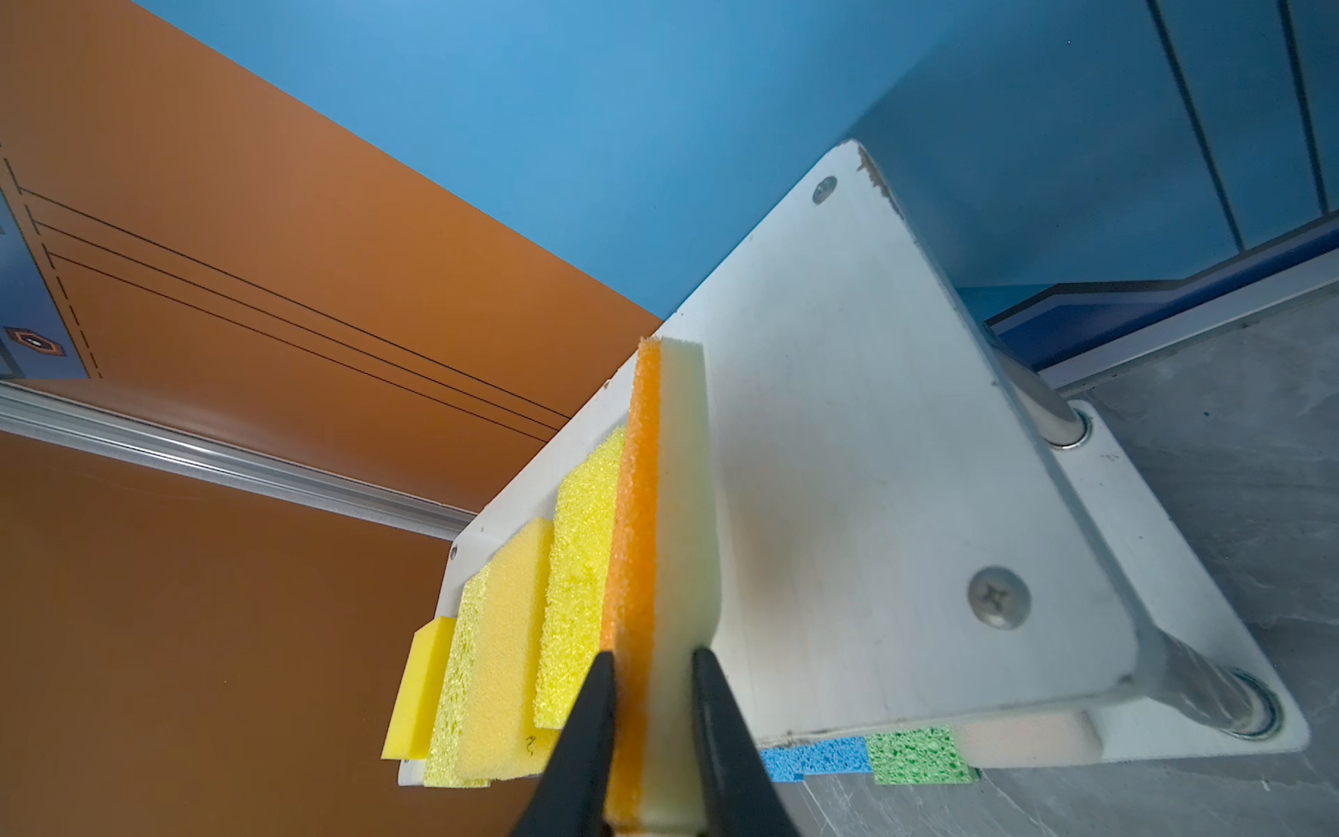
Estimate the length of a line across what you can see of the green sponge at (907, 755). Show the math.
Actual size ≈ 6.3 cm
Edges: (870, 756), (960, 755)
Size in pixels = √((960 - 870)² + (756 - 755)²) = 90 px
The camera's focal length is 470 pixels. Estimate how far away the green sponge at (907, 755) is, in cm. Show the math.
Depth = focal length × actual size / size in pixels = 470 × 6.3 / 90 = 32.9 cm
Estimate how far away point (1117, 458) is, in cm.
31.0
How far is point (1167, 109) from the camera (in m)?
0.266
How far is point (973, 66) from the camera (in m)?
0.253
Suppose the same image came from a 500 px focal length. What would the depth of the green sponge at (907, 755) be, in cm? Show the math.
Depth = focal length × actual size / size in pixels = 500 × 6.3 / 90 = 35.0 cm
